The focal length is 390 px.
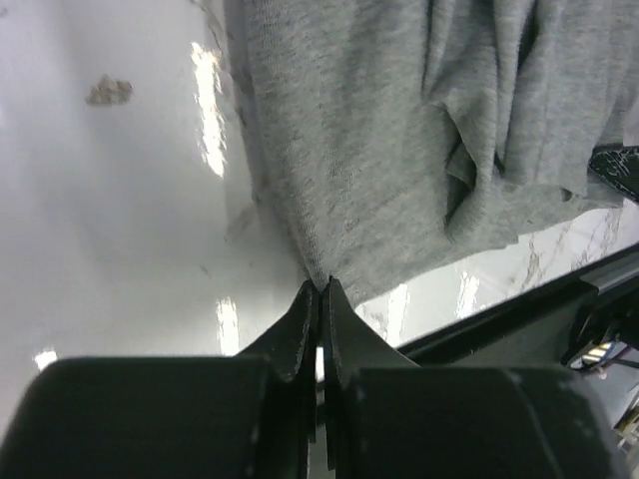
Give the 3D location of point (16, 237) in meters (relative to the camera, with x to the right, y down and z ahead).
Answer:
(-0.081, -0.001, 0.102)

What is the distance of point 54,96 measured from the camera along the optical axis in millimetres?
93

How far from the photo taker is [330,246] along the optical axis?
0.484 feet

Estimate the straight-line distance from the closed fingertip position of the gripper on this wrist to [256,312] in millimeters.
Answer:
28

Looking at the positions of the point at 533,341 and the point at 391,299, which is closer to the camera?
the point at 391,299

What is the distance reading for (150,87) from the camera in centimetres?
10.3

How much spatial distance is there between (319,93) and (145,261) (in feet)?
0.250

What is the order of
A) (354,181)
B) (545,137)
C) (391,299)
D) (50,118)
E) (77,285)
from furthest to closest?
(391,299)
(545,137)
(354,181)
(77,285)
(50,118)

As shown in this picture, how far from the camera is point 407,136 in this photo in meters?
0.147

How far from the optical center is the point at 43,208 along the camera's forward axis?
0.102 m

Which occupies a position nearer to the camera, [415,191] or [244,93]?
[244,93]

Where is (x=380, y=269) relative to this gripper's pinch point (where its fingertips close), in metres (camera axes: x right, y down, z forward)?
(0.026, -0.006, 0.020)

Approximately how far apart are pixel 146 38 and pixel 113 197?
4.3 cm

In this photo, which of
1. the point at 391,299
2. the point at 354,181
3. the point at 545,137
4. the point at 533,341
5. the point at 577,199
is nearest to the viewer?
the point at 354,181

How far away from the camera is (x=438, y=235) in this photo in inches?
7.16

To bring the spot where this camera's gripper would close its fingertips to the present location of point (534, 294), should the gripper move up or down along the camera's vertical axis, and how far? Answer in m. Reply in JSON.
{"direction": "down", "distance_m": 0.022}

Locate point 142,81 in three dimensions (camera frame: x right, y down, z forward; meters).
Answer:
(-0.048, -0.042, 0.101)

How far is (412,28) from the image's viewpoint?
4.88 inches

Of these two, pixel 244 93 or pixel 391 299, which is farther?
pixel 391 299

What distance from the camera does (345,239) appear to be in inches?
5.95

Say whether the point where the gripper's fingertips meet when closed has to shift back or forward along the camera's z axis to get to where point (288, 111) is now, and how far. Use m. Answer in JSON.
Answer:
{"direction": "back", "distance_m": 0.031}

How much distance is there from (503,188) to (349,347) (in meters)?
0.118

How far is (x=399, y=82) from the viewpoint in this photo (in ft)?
0.432

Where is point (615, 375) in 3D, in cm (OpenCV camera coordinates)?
(41.2, 19.0, 54.8)

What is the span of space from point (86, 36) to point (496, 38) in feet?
0.398

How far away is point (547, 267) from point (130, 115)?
0.285 metres

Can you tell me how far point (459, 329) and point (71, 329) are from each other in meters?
0.218
